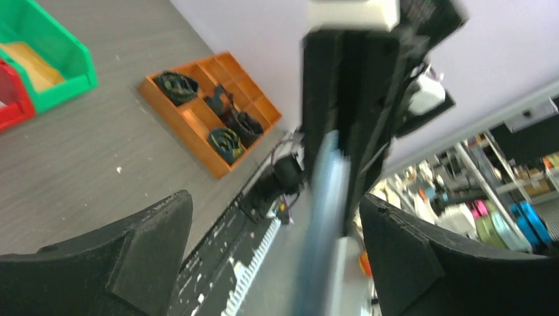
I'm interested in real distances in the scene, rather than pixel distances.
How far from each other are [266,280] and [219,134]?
0.33 metres

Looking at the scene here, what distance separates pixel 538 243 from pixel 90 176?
4934 millimetres

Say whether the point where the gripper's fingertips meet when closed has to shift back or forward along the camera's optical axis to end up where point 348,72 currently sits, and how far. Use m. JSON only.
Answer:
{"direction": "forward", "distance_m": 0.034}

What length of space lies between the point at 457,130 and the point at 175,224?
859 millimetres

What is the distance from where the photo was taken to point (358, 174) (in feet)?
0.56

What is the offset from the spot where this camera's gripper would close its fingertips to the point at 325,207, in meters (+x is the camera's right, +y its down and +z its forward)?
(0.028, 0.008, 0.006)

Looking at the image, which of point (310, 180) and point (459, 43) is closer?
point (310, 180)

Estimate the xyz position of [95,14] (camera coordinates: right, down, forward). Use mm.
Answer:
(-406, -322, 621)

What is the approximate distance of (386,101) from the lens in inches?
6.73

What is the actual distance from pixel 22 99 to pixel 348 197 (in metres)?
0.46

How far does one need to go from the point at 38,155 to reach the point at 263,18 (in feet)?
2.10

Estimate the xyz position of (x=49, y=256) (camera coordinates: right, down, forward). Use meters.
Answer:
(-0.049, 0.021, 0.060)

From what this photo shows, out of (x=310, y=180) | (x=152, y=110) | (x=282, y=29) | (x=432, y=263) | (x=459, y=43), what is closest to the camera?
(x=432, y=263)

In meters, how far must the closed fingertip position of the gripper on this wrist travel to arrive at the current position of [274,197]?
0.55

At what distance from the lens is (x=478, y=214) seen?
3.98 meters

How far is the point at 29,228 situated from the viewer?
0.37 m

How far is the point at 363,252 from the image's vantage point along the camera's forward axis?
0.90 meters

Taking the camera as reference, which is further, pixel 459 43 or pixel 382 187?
pixel 382 187

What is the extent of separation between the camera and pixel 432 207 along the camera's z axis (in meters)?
1.40

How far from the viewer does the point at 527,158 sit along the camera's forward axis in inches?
32.54

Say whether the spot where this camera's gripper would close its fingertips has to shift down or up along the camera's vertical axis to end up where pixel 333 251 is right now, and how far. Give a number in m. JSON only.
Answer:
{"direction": "down", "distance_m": 0.033}

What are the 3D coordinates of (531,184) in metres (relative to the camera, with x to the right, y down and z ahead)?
(3.597, 0.355, 4.015)

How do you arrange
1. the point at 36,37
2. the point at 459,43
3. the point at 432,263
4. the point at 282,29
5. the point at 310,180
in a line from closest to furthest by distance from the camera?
1. the point at 432,263
2. the point at 310,180
3. the point at 36,37
4. the point at 459,43
5. the point at 282,29

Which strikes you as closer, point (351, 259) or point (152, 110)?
point (152, 110)

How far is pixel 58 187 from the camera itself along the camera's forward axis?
0.41 meters

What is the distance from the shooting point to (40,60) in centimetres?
47.4

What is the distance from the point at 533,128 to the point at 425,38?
0.85 m
